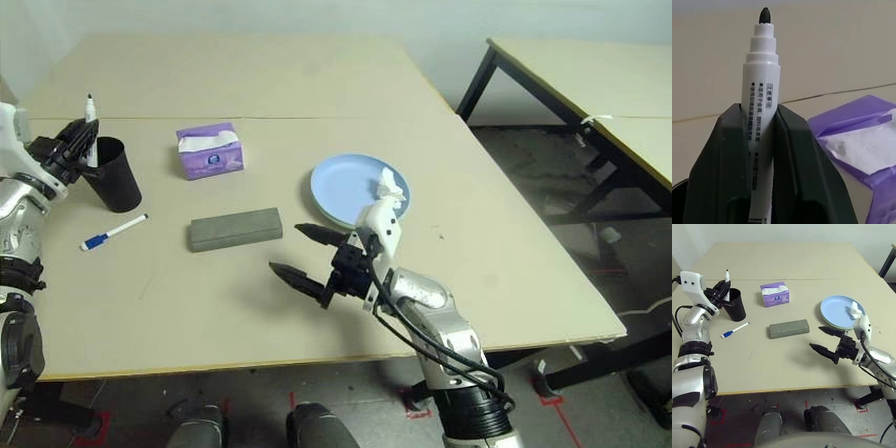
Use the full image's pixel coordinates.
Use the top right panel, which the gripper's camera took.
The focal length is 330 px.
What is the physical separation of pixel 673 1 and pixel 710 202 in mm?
918

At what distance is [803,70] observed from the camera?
0.539 m

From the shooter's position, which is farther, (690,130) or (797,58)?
(797,58)

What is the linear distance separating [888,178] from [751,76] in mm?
159

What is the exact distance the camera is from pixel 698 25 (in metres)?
0.763

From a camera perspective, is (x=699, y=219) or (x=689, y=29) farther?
(x=689, y=29)

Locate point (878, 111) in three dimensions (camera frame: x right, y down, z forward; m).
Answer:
(0.080, -0.001, 0.306)

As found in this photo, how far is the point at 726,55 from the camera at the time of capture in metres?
0.591

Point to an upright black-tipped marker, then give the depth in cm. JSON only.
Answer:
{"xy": [760, 113], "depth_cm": 12.1}

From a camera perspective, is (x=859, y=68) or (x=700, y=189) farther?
(x=859, y=68)

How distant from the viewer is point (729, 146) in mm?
96

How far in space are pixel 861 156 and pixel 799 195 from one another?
17.6 centimetres

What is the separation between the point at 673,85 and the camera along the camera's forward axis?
0.486m

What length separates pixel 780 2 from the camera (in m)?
1.024

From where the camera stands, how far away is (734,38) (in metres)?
0.675

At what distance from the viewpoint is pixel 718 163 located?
9.0 centimetres

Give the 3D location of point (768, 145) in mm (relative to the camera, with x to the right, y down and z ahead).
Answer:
(-6, 12, 123)

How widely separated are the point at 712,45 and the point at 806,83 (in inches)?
9.55
